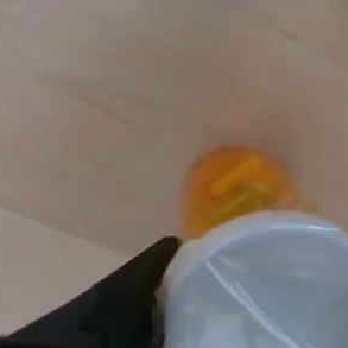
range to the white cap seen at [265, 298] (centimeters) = 7.3
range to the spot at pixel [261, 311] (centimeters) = 7.3
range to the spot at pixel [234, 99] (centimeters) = 12.6
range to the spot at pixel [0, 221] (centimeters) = 14.7
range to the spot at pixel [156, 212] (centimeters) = 14.2
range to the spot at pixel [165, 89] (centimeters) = 12.7
